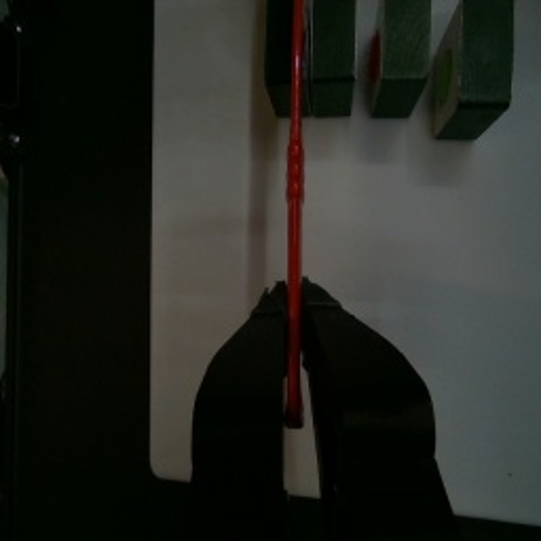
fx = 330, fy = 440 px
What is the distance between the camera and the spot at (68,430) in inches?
8.6 inches
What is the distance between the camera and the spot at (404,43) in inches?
5.8 inches
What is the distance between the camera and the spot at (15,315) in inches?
8.9 inches
